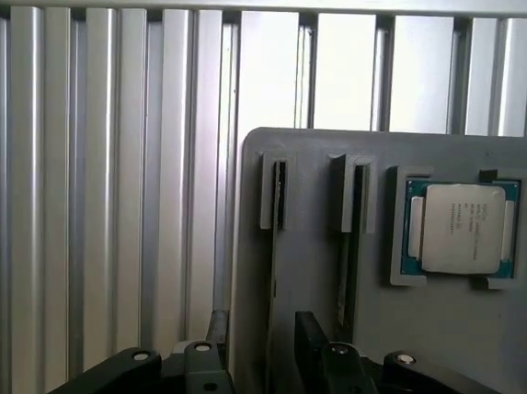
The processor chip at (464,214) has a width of 3.7 cm.
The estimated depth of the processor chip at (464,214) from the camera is 16.8 cm.
